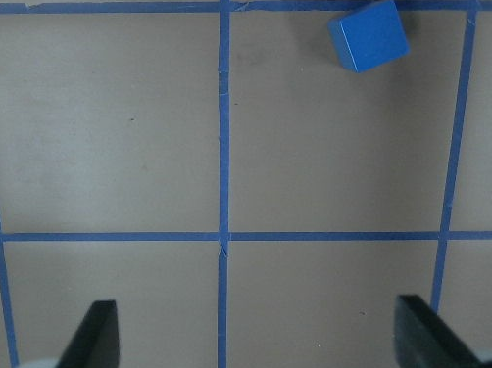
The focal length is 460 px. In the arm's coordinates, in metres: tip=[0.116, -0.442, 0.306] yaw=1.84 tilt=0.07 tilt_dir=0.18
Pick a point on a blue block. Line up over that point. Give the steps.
Blue block: at (369, 38)
Where the gripper would land: (233, 145)
Error right in the image ≈ 0.116 m
Error up in the image ≈ 0.102 m
Image right, in the arm's axes = (cos(yaw), sin(yaw)) = (cos(1.84), sin(1.84)) = (-0.266, 0.964)
Image up, in the arm's axes = (-sin(yaw), cos(yaw)) = (-0.964, -0.266)
Move = error right · image right + error up · image up = 0.116 · (-0.266, 0.964) + 0.102 · (-0.964, -0.266) = (-0.129, 0.085) m
Target = tip + move = (0.116, -0.442) + (-0.129, 0.085) = (-0.013, -0.357) m
Distance to move = √((-0.129)² + 0.085²) = 0.154 m
Lined up before moving (within 0.02 m)? 0.154 ≥ 0.02, so no
